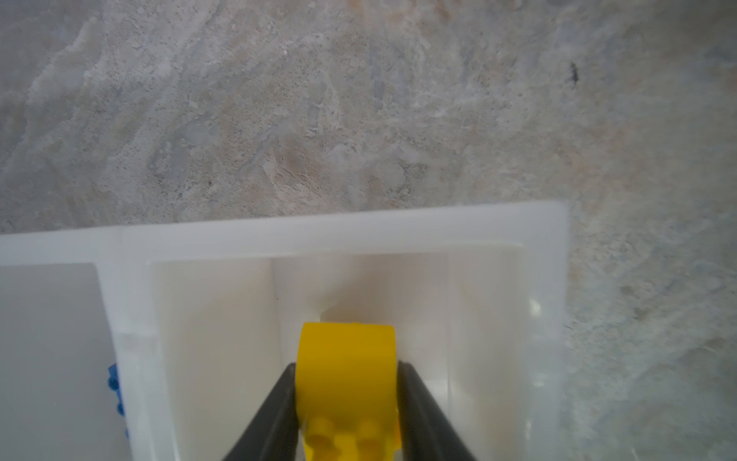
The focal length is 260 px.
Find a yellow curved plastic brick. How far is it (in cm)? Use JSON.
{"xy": [346, 356], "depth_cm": 8.3}
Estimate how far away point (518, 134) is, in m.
0.126
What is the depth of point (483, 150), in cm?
12.9
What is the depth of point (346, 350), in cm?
8.4
